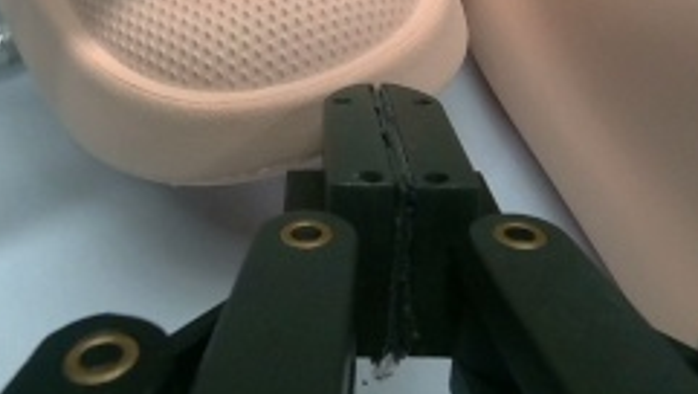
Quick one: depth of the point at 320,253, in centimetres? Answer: About 7.3 cm
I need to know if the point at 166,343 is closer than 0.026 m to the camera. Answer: No
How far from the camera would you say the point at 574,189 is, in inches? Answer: About 5.4 in
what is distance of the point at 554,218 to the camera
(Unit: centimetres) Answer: About 14.7 cm
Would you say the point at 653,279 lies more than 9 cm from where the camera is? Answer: Yes
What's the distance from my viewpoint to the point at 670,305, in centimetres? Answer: About 12.3 cm
